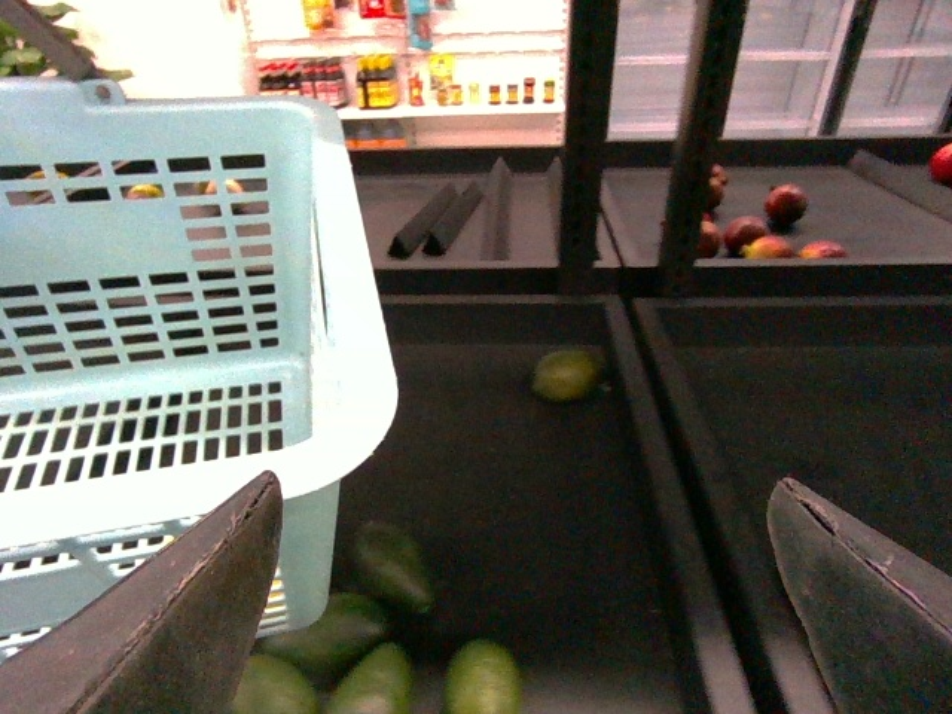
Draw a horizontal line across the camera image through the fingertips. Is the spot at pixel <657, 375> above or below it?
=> above
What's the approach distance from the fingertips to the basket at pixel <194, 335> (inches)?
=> approximately 11.8 in
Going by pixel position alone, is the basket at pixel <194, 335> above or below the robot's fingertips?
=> above
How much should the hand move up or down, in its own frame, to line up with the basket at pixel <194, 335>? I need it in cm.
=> 12.5 cm down
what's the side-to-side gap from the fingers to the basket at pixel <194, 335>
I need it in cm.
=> 21.2 cm left
